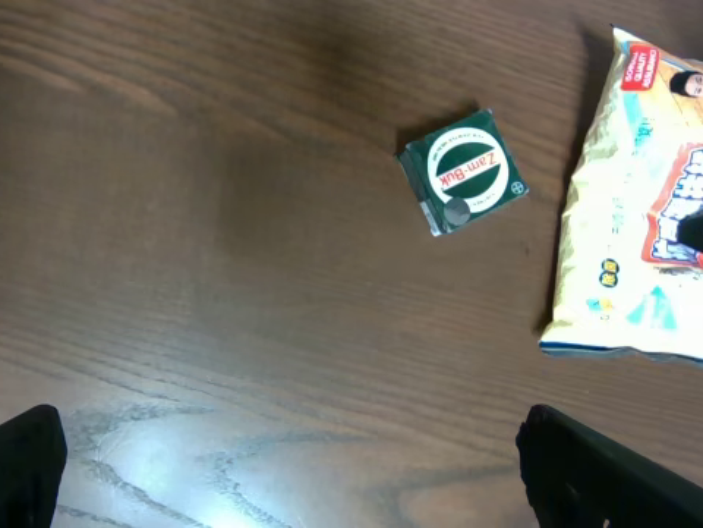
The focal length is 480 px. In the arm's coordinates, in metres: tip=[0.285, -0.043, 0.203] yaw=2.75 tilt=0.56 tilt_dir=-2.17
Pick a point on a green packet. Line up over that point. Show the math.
Green packet: at (457, 163)
Where the gripper would land: (242, 347)
Gap right in the picture ≈ 0.135 m
Gap up in the picture ≈ 0.119 m
Picture right, in the arm's axes = (cos(yaw), sin(yaw)) = (cos(2.75), sin(2.75)) = (-0.924, 0.382)
Picture up, in the arm's axes = (-sin(yaw), cos(yaw)) = (-0.382, -0.924)
Move = gap right × picture right + gap up × picture up = 0.135 × (-0.924, 0.382) + 0.119 × (-0.382, -0.924) = (-0.170, -0.058) m
Goal = tip + move = (0.285, -0.043) + (-0.170, -0.058) = (0.115, -0.101) m
Distance to move = √((-0.170)² + (-0.058)²) = 0.180 m
Lined up to begin with (within 0.02 m)? 0.180 ≥ 0.02, so no
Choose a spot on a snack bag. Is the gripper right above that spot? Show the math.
Snack bag: at (651, 298)
Where the gripper would land: (242, 347)
Gap right in the picture ≈ 0.268 m
Gap up in the picture ≈ 0.034 m
Picture right, in the arm's axes = (cos(yaw), sin(yaw)) = (cos(2.75), sin(2.75)) = (-0.924, 0.382)
Picture up, in the arm's axes = (-sin(yaw), cos(yaw)) = (-0.382, -0.924)
Move = gap right × picture right + gap up × picture up = 0.268 × (-0.924, 0.382) + 0.034 × (-0.382, -0.924) = (-0.261, 0.071) m
Goal = tip + move = (0.285, -0.043) + (-0.261, 0.071) = (0.024, 0.028) m
Distance to move = √((-0.261)² + 0.071²) = 0.270 m
Lined up (within 0.02 m)? 0.270 ≥ 0.02, so no
